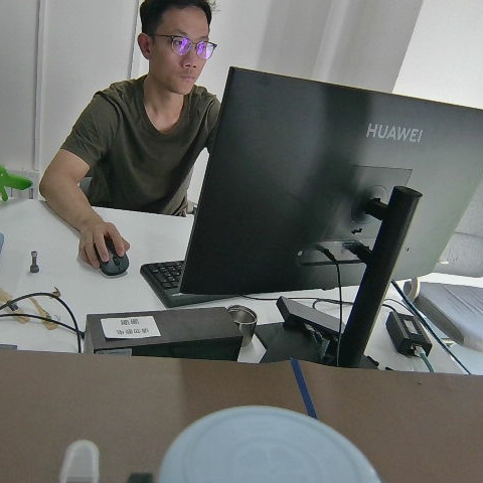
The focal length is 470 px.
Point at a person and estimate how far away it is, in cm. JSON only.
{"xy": [143, 141], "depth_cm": 134.6}
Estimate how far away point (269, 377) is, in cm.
58.4
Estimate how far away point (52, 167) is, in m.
1.194
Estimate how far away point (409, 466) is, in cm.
50.1
